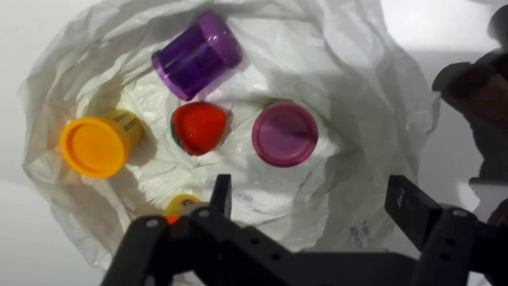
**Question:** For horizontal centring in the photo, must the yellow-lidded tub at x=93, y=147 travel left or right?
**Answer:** right

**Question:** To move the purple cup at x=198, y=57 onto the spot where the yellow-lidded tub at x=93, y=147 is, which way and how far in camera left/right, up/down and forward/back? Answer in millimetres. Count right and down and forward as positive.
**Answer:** [-87, 67, 16]

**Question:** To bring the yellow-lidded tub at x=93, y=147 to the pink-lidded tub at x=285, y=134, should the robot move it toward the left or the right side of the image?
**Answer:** right

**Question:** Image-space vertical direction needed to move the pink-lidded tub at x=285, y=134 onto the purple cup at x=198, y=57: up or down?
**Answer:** up

